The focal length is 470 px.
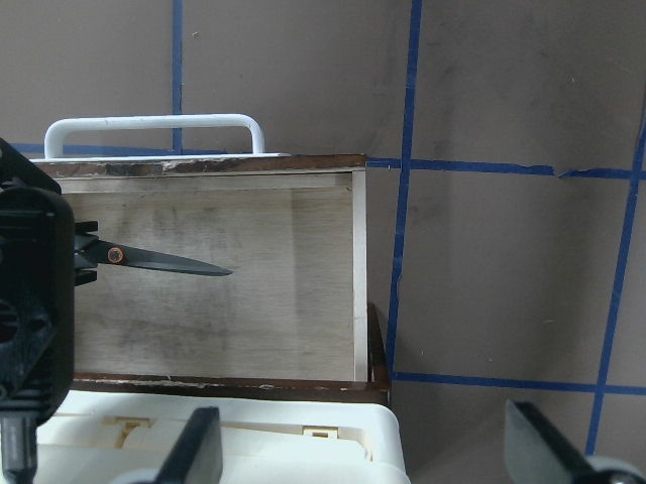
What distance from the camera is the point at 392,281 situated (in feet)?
1.682

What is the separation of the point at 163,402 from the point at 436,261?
1.028 ft

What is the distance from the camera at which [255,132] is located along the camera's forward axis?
346mm

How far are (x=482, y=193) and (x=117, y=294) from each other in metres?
0.368

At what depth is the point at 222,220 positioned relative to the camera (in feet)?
1.283

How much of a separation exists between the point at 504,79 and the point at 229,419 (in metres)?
0.407

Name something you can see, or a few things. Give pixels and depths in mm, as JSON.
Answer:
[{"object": "blade", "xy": [162, 261], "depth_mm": 324}, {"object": "drawer", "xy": [283, 282], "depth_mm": 394}]

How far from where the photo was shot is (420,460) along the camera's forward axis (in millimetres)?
547

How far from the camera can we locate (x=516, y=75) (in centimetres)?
47.0

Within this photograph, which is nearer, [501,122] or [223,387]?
[223,387]

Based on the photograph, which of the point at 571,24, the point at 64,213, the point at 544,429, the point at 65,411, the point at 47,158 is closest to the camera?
the point at 544,429

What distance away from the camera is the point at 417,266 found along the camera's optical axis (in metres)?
0.508

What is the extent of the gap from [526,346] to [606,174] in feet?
0.655

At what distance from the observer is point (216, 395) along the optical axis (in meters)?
0.318

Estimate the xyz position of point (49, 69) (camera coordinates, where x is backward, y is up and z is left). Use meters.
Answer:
(-0.495, 0.186, 0.291)

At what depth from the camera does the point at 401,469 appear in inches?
10.44

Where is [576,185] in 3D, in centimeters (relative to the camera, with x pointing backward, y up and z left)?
(-48.5, 6.1, -26.1)

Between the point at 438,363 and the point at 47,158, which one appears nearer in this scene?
the point at 47,158
